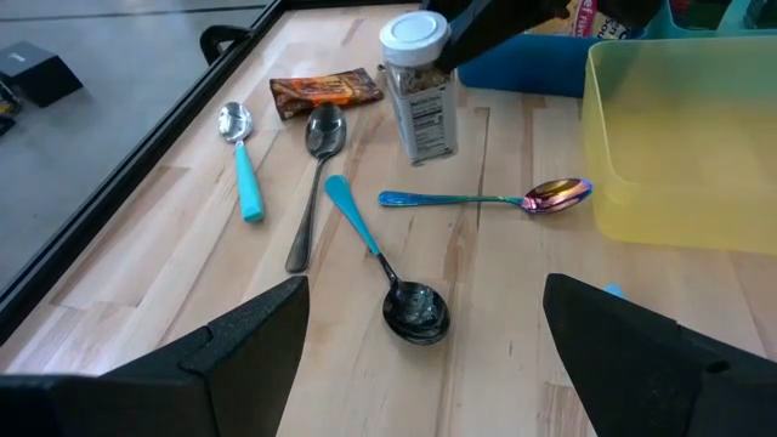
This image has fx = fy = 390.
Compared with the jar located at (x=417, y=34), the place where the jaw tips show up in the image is lower.
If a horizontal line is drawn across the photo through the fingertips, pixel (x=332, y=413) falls below it.
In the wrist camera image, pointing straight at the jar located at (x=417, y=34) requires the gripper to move up.
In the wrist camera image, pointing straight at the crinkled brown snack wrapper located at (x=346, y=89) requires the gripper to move up.
